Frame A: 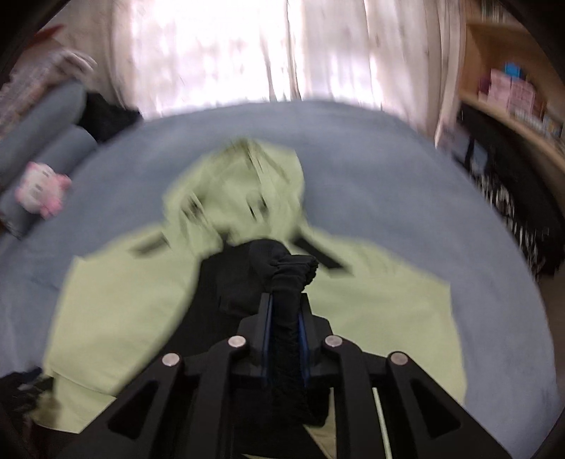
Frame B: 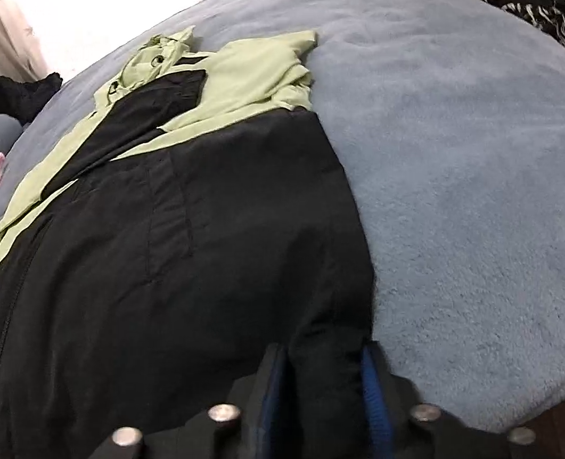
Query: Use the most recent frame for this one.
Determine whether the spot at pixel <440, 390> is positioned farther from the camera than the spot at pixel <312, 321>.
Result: no
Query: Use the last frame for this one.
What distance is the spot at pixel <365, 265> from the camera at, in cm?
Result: approximately 11.9 centimetres
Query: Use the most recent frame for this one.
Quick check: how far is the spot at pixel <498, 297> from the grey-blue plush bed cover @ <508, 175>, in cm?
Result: approximately 6.6 centimetres
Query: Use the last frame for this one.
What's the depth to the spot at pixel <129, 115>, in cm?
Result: approximately 40.9 centimetres
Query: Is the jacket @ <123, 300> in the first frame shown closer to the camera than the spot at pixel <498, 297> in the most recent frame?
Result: no
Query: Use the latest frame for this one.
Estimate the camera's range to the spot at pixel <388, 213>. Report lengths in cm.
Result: approximately 13.6 centimetres
